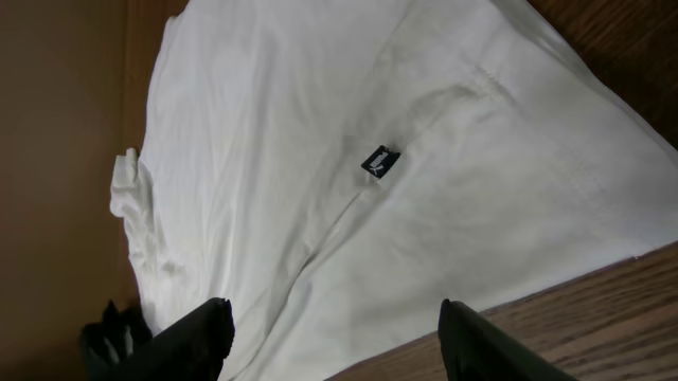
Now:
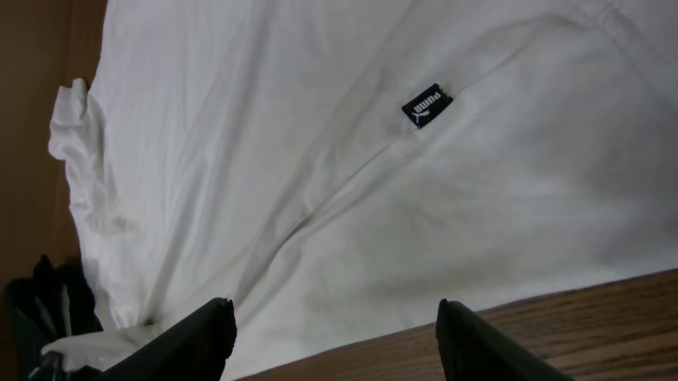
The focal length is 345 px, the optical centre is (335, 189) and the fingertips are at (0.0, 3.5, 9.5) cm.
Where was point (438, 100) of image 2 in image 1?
[386, 157]
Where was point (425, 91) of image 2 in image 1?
[374, 152]
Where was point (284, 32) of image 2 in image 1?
[278, 106]
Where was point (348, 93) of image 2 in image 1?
[325, 153]
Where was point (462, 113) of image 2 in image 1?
[409, 164]
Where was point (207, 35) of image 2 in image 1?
[222, 110]
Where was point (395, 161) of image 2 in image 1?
[367, 205]
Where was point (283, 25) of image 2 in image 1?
[277, 100]
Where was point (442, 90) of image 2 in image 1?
[388, 149]
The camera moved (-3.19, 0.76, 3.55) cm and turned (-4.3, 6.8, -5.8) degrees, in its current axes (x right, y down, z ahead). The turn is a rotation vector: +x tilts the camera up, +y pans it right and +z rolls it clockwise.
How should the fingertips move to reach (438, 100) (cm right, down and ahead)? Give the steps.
Match in image 1: (386, 157)
Lens distortion: small
Without the rotation = (386, 157) rotated by (4.3, -6.8, 5.8) degrees = (349, 134)
Disparity in x = 349 - 438 = -89 px
Pixels from centre = 349 - 335 = 14 px
Depth = (focal length * move right - pixels from centre * move ahead) / disparity = (345 * (-3.19) - 14 * 3.55) / (-89) = (-1100.55 - 49.7) / (-89) = -1150.25 / (-89) = 12.9 cm
Right of the camera = (x - centre x) * depth / focal length = (438 - 335) * 12.9 / 345 = 3.9 cm
Down from the camera = (y - centre y) * depth / focal length = (100 - 189) * 12.9 / 345 = -3.3 cm
From the fingertips = (right, down, depth) - fingertips = (3.9, -3.3, 12.9) - (0.0, 3.5, 9.5) = (3.9, -6.8, 3.4) cm
Is that point where the fingertips would close? no
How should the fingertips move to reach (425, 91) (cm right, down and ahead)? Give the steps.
Match in image 1: (374, 152)
Lens distortion: small
Without the rotation = (374, 152) rotated by (4.3, -6.8, 5.8) degrees = (338, 128)
Disparity in x = 338 - 425 = -87 px
Pixels from centre = 338 - 335 = 3 px
Depth = (focal length * move right - pixels from centre * move ahead) / disparity = (345 * (-3.19) - 3 * 3.55) / (-87) = (-1100.55 - 10.65) / (-87) = -1111.2 / (-87) = 12.8 cm
Right of the camera = (x - centre x) * depth / focal length = (425 - 335) * 12.8 / 345 = 3.3 cm
Down from the camera = (y - centre y) * depth / focal length = (91 - 189) * 12.8 / 345 = -3.6 cm
From the fingertips = (right, down, depth) - fingertips = (3.3, -3.6, 12.8) - (0.0, 3.5, 9.5) = (3.3, -7.1, 3.3) cm
Is that point where the fingertips would close? no
